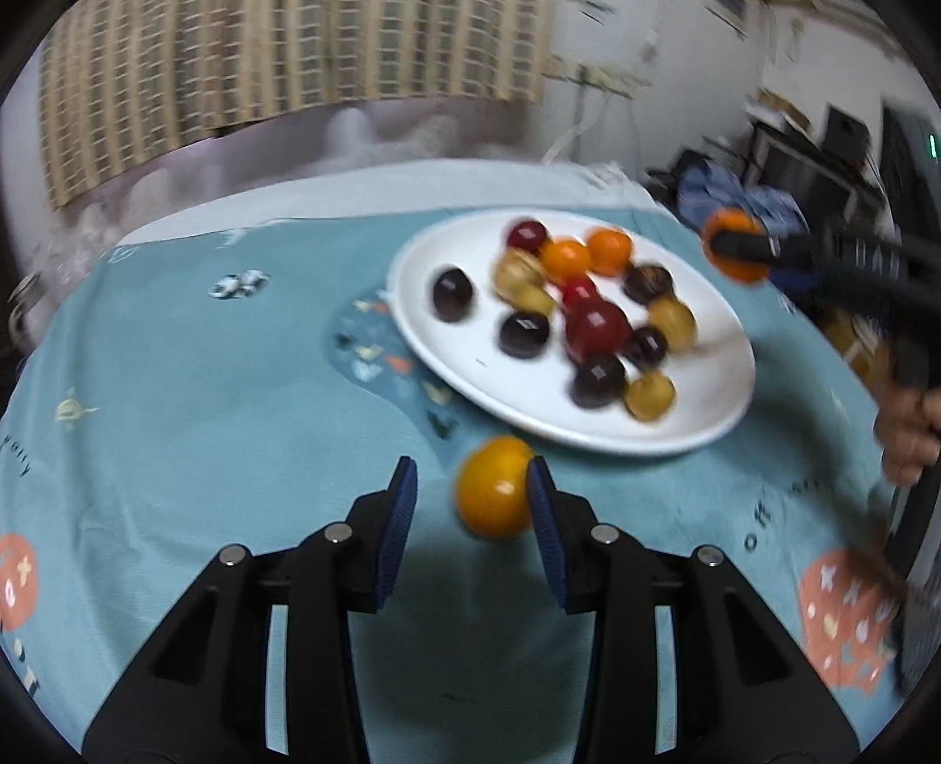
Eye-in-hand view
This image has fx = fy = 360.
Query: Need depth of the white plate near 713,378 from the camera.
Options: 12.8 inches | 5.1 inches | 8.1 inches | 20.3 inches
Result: 8.1 inches
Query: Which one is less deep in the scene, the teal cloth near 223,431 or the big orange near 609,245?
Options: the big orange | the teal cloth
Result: the teal cloth
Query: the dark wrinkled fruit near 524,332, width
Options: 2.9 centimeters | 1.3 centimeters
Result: 2.9 centimeters
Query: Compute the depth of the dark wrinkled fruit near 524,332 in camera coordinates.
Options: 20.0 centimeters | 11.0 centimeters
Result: 20.0 centimeters
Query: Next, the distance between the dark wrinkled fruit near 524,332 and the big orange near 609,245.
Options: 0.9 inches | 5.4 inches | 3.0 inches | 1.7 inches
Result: 5.4 inches
